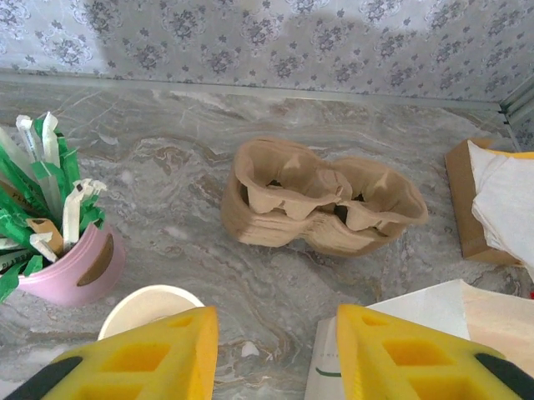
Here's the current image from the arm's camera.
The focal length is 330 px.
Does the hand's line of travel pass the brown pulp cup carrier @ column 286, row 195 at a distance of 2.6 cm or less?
no
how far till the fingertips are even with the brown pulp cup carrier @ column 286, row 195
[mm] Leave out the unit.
208
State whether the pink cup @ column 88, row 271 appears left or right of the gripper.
left
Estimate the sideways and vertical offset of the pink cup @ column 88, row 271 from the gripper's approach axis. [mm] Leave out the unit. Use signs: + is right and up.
(-178, -123)
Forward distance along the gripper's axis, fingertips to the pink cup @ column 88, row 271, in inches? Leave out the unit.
7.1
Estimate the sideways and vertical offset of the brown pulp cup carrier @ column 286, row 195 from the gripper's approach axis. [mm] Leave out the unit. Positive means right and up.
(11, -55)
